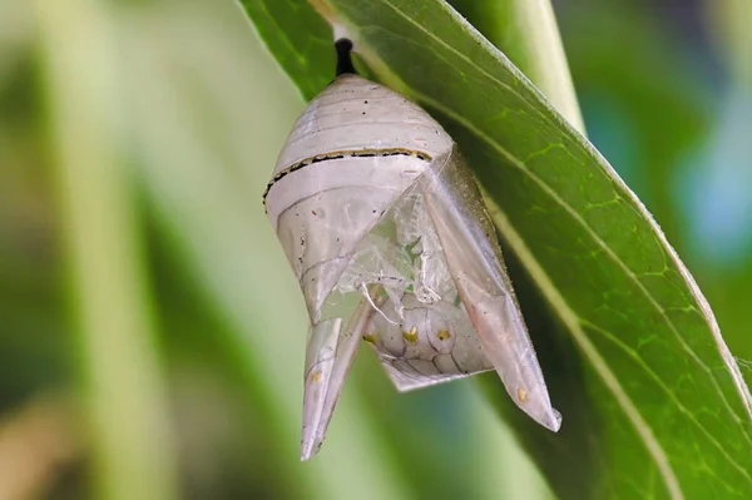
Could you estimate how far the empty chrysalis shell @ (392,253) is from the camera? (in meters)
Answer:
0.08 m or so.
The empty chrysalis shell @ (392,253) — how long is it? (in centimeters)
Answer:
Around 3 cm long.
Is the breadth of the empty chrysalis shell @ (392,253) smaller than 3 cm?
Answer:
Yes.
